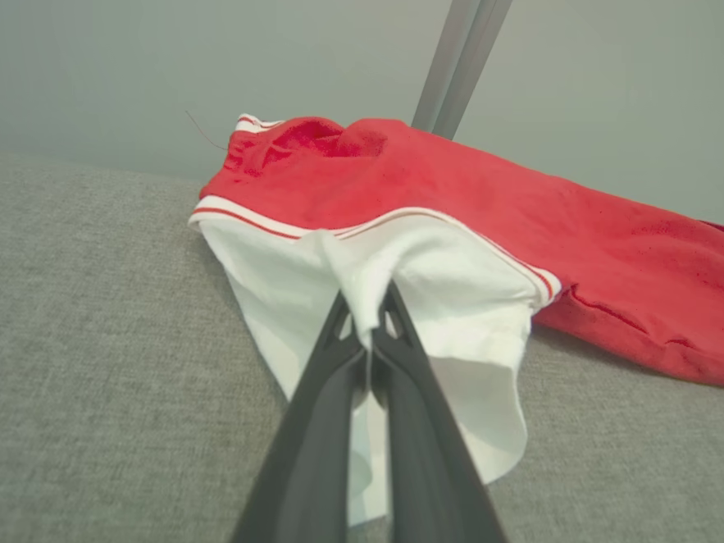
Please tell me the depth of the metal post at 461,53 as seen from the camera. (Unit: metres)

0.459 metres

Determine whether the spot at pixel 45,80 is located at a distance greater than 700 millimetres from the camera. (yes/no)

No

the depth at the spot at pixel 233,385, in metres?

0.131 metres

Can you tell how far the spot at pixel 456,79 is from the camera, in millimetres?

478 millimetres

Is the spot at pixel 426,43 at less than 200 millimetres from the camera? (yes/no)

No

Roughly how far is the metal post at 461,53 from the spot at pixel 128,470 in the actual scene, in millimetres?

501 millimetres

